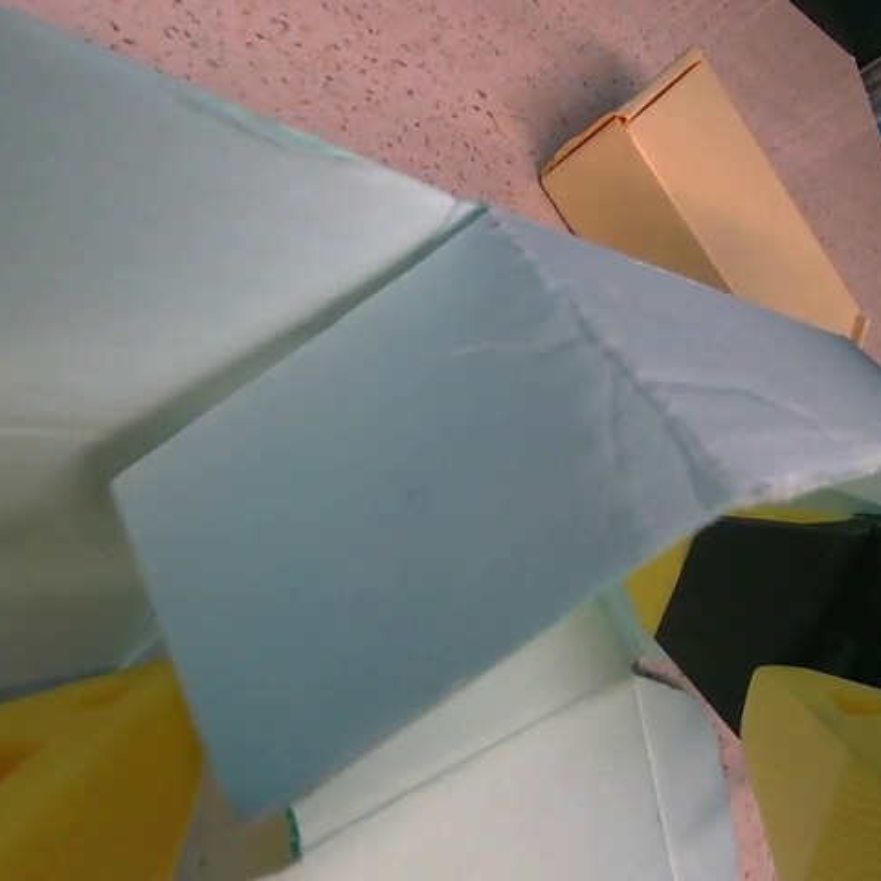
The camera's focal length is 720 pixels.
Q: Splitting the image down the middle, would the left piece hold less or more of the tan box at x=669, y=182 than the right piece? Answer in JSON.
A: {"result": "less"}
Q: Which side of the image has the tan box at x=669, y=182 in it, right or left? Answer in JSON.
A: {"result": "right"}
